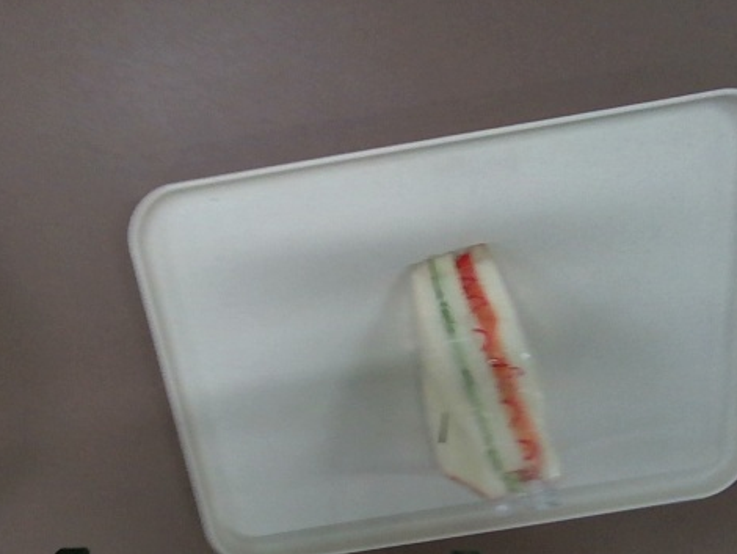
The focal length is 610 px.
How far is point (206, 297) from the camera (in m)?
0.379
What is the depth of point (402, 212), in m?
0.364
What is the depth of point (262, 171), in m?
0.351
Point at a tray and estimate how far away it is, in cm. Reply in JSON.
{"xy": [270, 339], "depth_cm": 38.9}
